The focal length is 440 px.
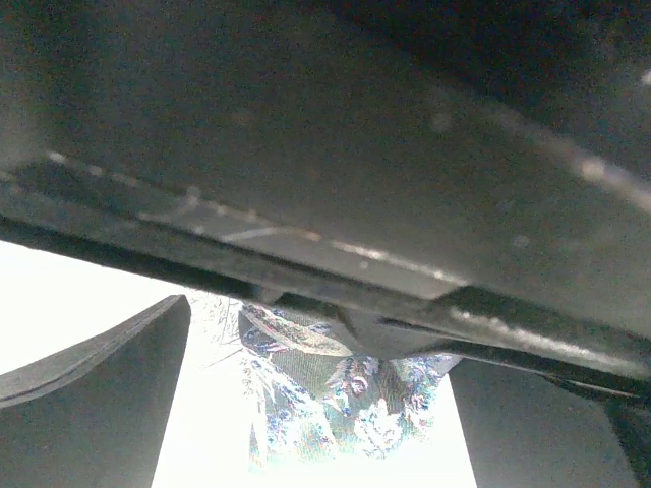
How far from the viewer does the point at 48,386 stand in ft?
0.24

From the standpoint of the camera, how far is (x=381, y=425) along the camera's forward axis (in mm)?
133

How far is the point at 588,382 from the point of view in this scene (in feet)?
0.22

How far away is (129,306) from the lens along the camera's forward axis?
0.18m

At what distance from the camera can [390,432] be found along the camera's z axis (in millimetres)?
133

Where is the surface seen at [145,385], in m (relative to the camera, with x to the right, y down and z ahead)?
(-0.046, 0.036, 0.110)

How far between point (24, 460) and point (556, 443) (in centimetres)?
8.7

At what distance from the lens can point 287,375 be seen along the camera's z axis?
4.96 inches

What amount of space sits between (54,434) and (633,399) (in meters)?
0.09

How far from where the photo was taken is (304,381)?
126mm

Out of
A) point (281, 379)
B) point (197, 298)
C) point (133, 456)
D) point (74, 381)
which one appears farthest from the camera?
point (197, 298)

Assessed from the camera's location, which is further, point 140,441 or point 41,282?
point 41,282

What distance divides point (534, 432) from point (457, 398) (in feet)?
0.15

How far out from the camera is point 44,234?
1.71 inches

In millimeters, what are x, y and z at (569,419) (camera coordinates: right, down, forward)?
(41, 29, 73)

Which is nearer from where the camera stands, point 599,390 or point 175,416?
point 599,390

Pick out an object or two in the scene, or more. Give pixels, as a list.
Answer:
- dark bulk (346, 153)
- grey tie (336, 397)
